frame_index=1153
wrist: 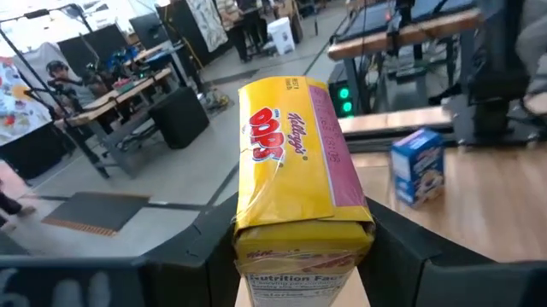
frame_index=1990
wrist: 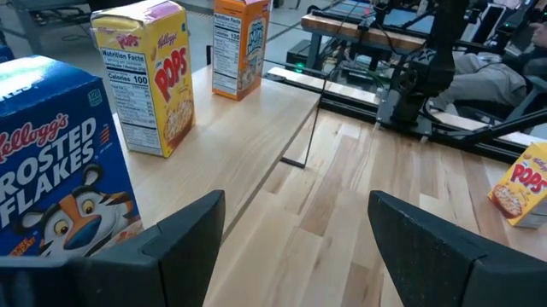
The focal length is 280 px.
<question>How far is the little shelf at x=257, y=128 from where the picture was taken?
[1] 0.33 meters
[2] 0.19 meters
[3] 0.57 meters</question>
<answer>[1]</answer>
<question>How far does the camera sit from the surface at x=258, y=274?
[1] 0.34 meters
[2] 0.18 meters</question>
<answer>[1]</answer>
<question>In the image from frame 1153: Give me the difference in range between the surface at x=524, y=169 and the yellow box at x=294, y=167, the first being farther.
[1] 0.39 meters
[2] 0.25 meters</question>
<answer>[1]</answer>
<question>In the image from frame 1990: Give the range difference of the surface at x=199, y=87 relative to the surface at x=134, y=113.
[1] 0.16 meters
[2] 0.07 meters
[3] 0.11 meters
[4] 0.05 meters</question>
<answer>[1]</answer>
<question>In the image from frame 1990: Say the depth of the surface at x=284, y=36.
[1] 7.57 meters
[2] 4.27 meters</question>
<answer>[2]</answer>
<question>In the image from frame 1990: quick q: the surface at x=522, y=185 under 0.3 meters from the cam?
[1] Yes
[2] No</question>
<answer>[2]</answer>
